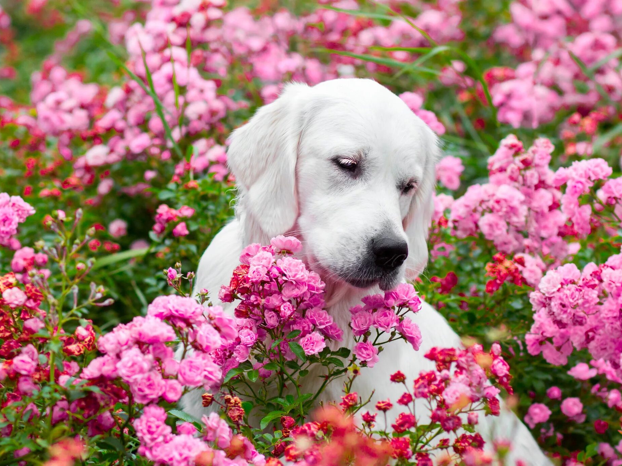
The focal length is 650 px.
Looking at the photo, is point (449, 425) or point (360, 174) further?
point (360, 174)

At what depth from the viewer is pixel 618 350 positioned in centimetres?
262

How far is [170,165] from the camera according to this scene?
421cm

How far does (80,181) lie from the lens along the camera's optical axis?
158 inches

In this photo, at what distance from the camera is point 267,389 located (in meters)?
2.53

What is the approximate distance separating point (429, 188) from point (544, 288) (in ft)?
2.27

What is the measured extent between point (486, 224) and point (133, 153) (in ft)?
7.28

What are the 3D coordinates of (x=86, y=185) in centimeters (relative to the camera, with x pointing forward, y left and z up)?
(424, 146, 31)

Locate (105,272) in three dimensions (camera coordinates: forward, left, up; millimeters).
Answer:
(3590, 1135, -218)

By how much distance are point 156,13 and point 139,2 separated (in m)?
2.55

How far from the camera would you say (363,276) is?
2.47 m

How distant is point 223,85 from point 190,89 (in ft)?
2.87

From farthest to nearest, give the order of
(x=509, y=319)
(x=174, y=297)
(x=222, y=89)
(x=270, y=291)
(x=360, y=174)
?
(x=222, y=89) → (x=509, y=319) → (x=360, y=174) → (x=270, y=291) → (x=174, y=297)

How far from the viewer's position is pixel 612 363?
8.70 ft

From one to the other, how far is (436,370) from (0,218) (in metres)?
1.74

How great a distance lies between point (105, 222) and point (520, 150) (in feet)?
8.80

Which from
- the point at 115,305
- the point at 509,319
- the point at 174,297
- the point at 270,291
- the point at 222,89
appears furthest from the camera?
the point at 222,89

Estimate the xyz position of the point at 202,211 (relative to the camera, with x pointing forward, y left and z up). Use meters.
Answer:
(3.52, 0.59, 0.12)

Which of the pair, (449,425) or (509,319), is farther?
(509,319)

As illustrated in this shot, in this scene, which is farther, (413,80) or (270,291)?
(413,80)

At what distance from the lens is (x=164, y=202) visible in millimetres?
4269

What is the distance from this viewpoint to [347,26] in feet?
18.8

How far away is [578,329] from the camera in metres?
2.66
